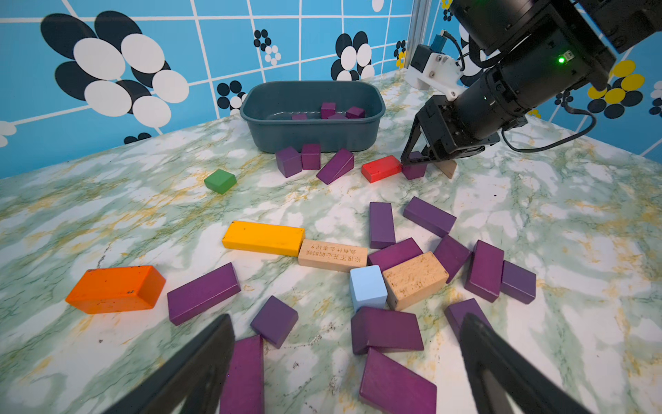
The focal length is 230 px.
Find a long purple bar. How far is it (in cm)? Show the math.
Location: (214, 286)
Edge pixels: (194, 279), (208, 308)
Apparent size = √((208 − 194)² + (308 − 279)²) = 32 px
Real size ≈ 3.1 cm
Depth = focal length × real size / apparent size = 230 × 3.1 / 32 = 22.3 cm
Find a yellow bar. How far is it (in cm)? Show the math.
Location: (258, 237)
Edge pixels: (225, 234), (301, 242)
Apparent size = √((301 − 225)² + (242 − 234)²) = 76 px
Real size ≈ 9.1 cm
Depth = focal length × real size / apparent size = 230 × 9.1 / 76 = 27.5 cm
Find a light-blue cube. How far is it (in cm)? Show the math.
Location: (369, 292)
Edge pixels: (350, 291), (385, 285)
Apparent size = √((385 − 350)² + (291 − 285)²) = 36 px
Real size ≈ 3.3 cm
Depth = focal length × real size / apparent size = 230 × 3.3 / 36 = 21.1 cm
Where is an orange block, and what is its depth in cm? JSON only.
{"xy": [118, 289], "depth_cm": 20.9}
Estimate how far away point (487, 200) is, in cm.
34.0
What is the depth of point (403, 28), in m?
0.723
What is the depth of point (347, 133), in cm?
38.3
